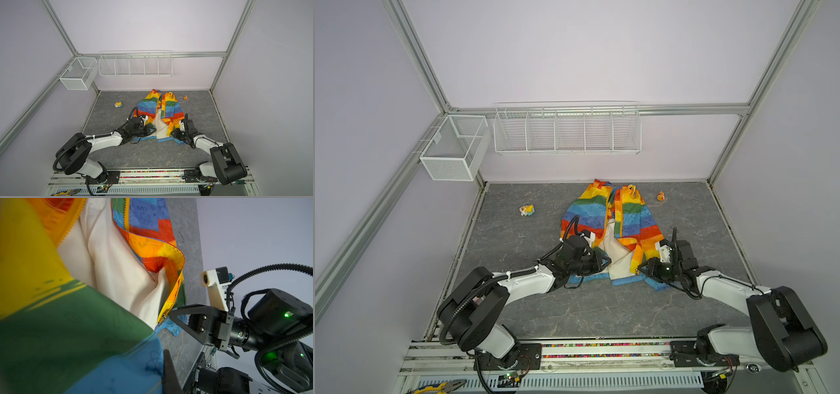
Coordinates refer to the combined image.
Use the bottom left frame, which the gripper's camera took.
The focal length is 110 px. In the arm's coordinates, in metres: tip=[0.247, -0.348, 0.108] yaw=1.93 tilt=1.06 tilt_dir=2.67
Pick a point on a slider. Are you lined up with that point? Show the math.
Slider: at (162, 319)
Going straight down, the gripper lands at: (113, 345)
Error right in the picture ≈ 0.090 m
Error up in the picture ≈ 0.026 m
Picture right, in the arm's axes = (cos(yaw), sin(yaw)) = (cos(1.93), sin(1.93)) = (-0.352, 0.936)
Picture up, in the arm's axes = (-sin(yaw), cos(yaw)) = (-0.936, -0.352)
Move = error right × picture right + error up × picture up = 0.090 × (-0.352, 0.936) + 0.026 × (-0.936, -0.352) = (-0.056, 0.075) m
Target = tip + move = (0.247, -0.348) + (-0.056, 0.075) = (0.191, -0.273) m
Distance to move = √((-0.056)² + 0.075²) = 0.094 m
Lined up (within 0.02 m)? 0.094 ≥ 0.02, so no
